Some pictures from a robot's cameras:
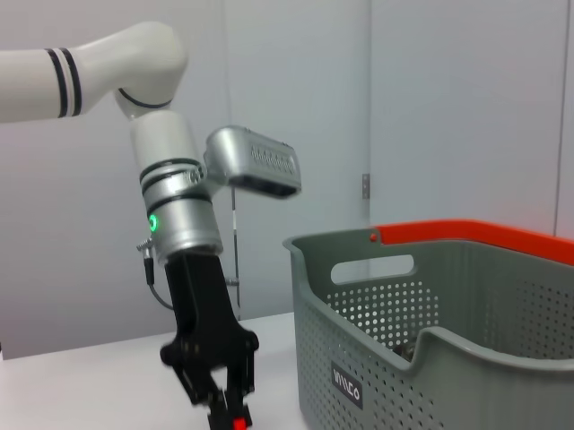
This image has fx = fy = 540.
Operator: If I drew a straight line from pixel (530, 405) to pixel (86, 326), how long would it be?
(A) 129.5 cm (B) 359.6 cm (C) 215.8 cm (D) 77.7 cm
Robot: D
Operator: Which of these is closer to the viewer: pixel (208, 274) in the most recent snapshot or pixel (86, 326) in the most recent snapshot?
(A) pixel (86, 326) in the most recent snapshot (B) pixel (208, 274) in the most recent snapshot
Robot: B
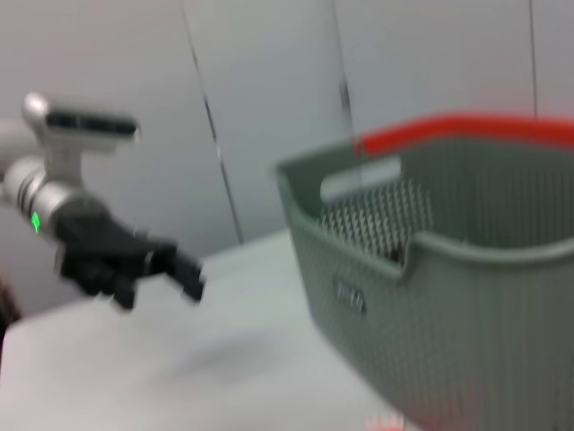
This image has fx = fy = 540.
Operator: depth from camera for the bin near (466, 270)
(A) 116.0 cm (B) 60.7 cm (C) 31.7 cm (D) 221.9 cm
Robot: C
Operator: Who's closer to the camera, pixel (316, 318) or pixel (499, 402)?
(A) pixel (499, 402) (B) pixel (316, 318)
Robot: A
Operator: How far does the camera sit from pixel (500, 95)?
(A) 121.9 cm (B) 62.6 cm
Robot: B
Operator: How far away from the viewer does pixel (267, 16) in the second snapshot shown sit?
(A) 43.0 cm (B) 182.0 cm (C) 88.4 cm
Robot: C
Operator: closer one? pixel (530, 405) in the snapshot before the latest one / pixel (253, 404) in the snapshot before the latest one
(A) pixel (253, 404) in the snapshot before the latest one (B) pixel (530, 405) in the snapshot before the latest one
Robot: B
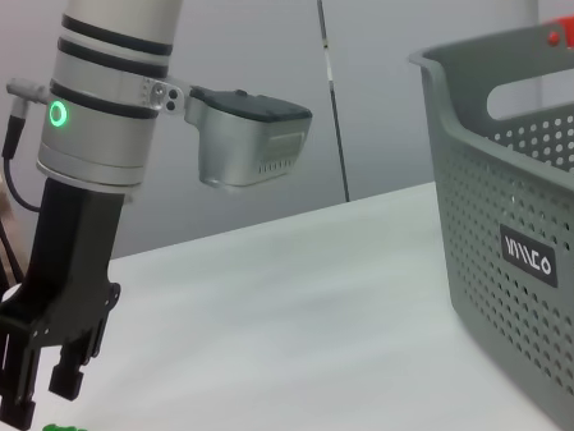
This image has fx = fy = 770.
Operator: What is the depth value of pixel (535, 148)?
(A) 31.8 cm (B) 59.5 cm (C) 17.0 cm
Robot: B
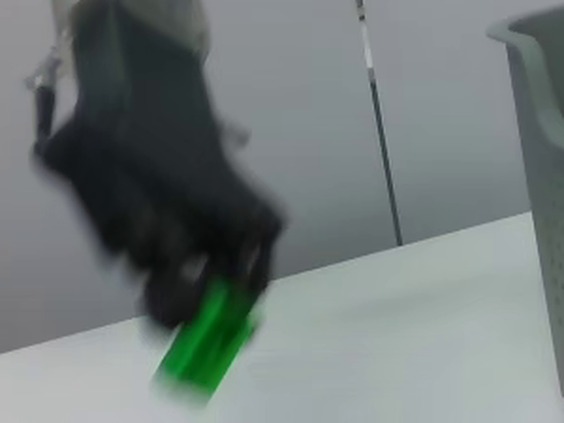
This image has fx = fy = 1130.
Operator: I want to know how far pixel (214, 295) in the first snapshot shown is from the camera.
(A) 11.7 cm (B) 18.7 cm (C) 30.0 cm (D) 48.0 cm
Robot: D
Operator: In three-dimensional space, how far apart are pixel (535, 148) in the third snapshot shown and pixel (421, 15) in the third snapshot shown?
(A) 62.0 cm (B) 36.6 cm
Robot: B
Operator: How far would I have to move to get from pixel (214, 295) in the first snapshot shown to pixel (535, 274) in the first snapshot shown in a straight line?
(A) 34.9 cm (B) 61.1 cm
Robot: A
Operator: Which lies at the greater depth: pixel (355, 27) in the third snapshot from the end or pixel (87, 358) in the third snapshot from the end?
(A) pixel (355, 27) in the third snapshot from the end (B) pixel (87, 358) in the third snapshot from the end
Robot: A
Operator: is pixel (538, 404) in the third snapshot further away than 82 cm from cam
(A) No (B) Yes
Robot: A
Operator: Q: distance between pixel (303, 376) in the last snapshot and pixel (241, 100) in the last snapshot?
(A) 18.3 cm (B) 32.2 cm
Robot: B
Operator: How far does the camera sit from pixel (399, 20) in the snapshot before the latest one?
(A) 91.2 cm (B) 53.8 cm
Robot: A
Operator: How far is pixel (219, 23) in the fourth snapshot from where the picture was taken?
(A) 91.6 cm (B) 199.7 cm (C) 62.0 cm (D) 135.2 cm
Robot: A
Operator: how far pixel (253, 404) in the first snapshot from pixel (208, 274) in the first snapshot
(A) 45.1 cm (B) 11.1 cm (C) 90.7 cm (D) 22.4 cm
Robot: D
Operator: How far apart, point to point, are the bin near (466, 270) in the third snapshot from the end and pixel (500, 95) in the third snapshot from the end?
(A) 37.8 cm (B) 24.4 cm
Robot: A
